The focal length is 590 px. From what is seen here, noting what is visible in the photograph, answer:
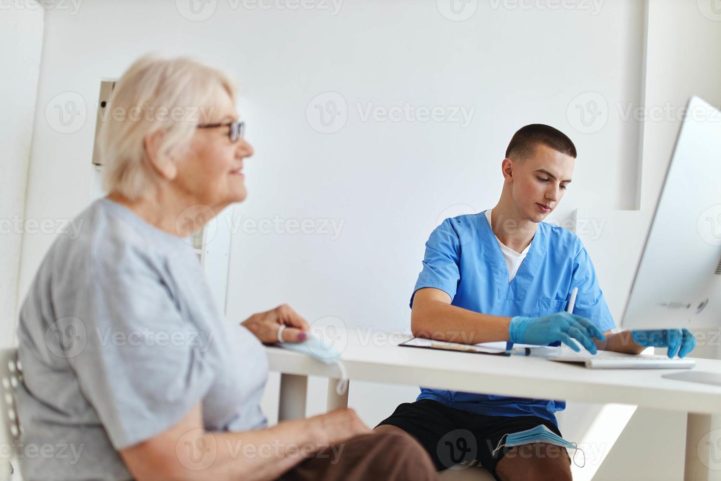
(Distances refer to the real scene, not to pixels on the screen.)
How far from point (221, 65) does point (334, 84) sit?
0.59 meters

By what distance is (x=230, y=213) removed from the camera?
2.85 metres

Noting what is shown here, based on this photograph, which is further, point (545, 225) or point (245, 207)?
point (245, 207)

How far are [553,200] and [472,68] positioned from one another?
110 cm

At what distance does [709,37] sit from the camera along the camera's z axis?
2506 mm

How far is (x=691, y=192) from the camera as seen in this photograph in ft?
3.47

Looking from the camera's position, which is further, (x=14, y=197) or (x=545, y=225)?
(x=14, y=197)

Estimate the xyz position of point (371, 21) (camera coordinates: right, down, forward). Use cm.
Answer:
(5, -104, 283)

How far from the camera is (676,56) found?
251 cm

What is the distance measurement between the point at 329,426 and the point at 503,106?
2.04 meters

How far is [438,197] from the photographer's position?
2717mm

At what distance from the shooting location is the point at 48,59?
312cm

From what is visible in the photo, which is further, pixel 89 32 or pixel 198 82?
pixel 89 32

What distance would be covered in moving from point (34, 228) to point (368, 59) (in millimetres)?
1908

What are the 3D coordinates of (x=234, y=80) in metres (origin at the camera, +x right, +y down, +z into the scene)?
(-0.22, -0.28, 1.05)

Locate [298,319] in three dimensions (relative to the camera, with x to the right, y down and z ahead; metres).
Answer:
(-0.13, 0.17, 1.25)

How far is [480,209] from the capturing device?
2688 millimetres

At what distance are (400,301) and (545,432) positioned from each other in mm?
1364

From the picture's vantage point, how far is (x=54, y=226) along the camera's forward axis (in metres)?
3.05

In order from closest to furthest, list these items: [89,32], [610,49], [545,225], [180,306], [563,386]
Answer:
[180,306] < [563,386] < [545,225] < [610,49] < [89,32]

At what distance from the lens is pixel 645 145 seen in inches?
99.5

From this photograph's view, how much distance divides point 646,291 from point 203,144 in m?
0.85

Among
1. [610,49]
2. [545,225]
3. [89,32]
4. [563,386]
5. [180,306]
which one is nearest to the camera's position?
[180,306]
